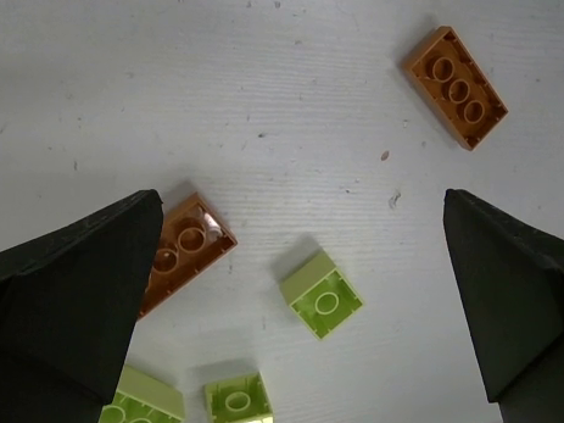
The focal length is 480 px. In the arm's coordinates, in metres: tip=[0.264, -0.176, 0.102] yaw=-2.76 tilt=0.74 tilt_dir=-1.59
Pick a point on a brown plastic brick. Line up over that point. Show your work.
Brown plastic brick: at (440, 67)
Spot straight below the gripper: (243, 142)
Offset right in the image ≈ 0.105 m
Offset up in the image ≈ 0.034 m
Image right, in the arm's axes = (cos(yaw), sin(yaw)) = (cos(-2.76), sin(-2.76)) = (-0.928, -0.372)
Image up, in the arm's axes = (-sin(yaw), cos(yaw)) = (0.372, -0.928)
Move = offset right · image right + offset up · image up = 0.105 · (-0.928, -0.372) + 0.034 · (0.372, -0.928) = (-0.085, -0.071) m
Target = tip + move = (0.264, -0.176) + (-0.085, -0.071) = (0.179, -0.247) m
Length of the move = √((-0.085)² + (-0.071)²) = 0.111 m
Lined up before the move (within 0.02 m)? 0.111 ≥ 0.02, so no
